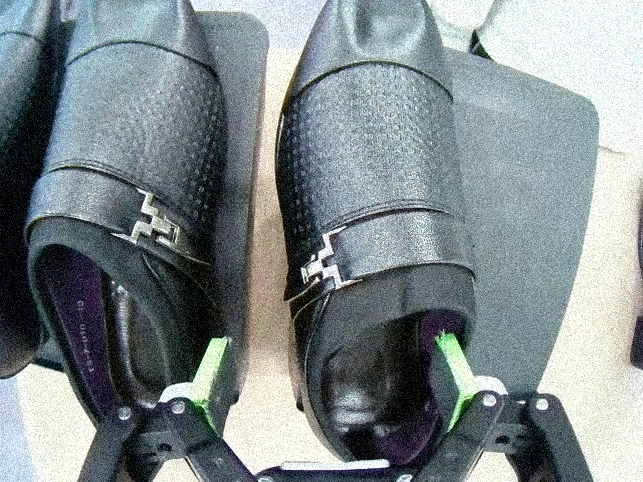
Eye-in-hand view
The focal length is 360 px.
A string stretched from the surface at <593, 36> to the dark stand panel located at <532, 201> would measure thirteen inches.
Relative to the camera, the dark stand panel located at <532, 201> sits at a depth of nine inches.
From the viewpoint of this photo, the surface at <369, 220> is five inches away.
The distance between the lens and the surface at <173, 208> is six inches.
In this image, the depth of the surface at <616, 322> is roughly fourteen inches.
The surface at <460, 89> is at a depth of eight inches.
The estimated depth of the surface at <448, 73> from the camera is seven inches.
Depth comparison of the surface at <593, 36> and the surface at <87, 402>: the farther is the surface at <593, 36>.
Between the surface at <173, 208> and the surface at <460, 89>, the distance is seven inches.
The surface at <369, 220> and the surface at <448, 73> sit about four inches from each other.
